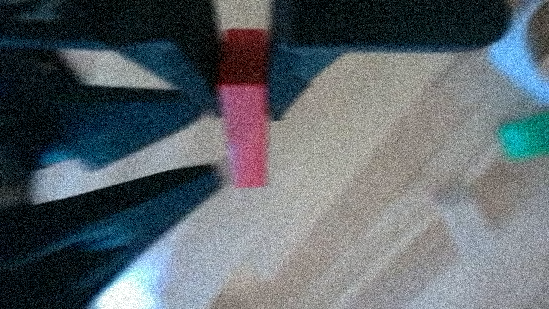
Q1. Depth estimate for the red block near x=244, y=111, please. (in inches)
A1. 3.5

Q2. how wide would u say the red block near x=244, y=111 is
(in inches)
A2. 0.6

